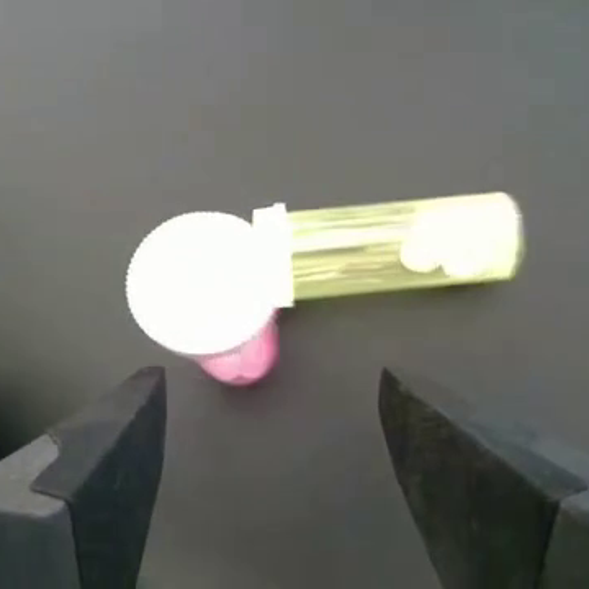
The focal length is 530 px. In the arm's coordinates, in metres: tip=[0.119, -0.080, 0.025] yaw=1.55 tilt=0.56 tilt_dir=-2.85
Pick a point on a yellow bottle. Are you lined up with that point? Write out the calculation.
Yellow bottle: pixel (396, 251)
Spot straight below the gripper: (282, 392)
Offset right in the picture ~ 0.031 m
Offset up in the picture ~ 0.036 m
Picture right, in the arm's axes = (cos(yaw), sin(yaw)) = (cos(1.55), sin(1.55)) = (0.021, 1.000)
Picture up, in the arm's axes = (-sin(yaw), cos(yaw)) = (-1.000, 0.021)
Move = offset right * picture right + offset up * picture up = 0.031 * (0.021, 1.000) + 0.036 * (-1.000, 0.021) = (-0.035, 0.032) m
Goal = tip + move = (0.119, -0.080) + (-0.035, 0.032) = (0.084, -0.048) m
Length of the move = sqrt((-0.035)**2 + 0.032**2) = 0.047 m
Lined up (within 0.02 m)? 0.047 >= 0.02, so no
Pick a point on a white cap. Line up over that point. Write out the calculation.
White cap: pixel (206, 293)
Spot straight below the gripper: (282, 392)
Offset right in the picture ~ -0.007 m
Offset up in the picture ~ 0.017 m
Picture right, in the arm's axes = (cos(yaw), sin(yaw)) = (cos(1.55), sin(1.55)) = (0.021, 1.000)
Picture up, in the arm's axes = (-sin(yaw), cos(yaw)) = (-1.000, 0.021)
Move = offset right * picture right + offset up * picture up = -0.007 * (0.021, 1.000) + 0.017 * (-1.000, 0.021) = (-0.017, -0.007) m
Goal = tip + move = (0.119, -0.080) + (-0.017, -0.007) = (0.102, -0.087) m
Length of the move = sqrt((-0.017)**2 + (-0.007)**2) = 0.018 m
Already lined up (within 0.02 m)? 0.018 < 0.02, so yes
